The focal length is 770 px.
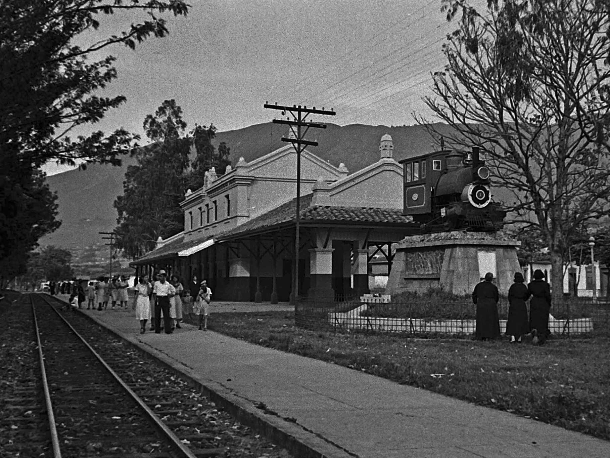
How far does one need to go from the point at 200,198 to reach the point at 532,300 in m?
43.9

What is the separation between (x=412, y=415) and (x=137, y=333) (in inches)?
573

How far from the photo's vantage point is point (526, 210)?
93.0 feet

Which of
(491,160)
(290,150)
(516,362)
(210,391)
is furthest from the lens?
(290,150)

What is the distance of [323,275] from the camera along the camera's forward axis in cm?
3669

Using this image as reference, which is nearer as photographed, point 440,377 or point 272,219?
point 440,377

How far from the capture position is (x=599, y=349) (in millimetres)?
14913

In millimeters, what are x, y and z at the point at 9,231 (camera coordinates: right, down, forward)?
(-13639, 124, 35414)

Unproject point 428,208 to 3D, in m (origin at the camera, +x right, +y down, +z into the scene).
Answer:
(3.46, -0.56, 21.46)

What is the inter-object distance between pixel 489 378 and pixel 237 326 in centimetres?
1283

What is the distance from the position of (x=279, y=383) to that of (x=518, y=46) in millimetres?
14423

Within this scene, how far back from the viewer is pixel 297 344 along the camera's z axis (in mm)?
15938

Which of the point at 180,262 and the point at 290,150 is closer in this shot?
the point at 290,150

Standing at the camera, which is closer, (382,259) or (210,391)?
(210,391)

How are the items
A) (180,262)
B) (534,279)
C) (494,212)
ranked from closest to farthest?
(534,279)
(494,212)
(180,262)

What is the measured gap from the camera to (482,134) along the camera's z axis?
28.4m

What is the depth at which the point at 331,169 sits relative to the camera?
1958 inches

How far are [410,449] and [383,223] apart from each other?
30159 millimetres

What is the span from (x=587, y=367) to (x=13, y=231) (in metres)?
30.1

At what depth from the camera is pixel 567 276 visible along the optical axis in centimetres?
6912

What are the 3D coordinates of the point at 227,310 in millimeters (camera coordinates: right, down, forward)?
(-3425, 3573, 33666)

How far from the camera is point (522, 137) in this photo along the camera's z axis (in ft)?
89.3

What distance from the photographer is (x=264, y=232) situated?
3741cm
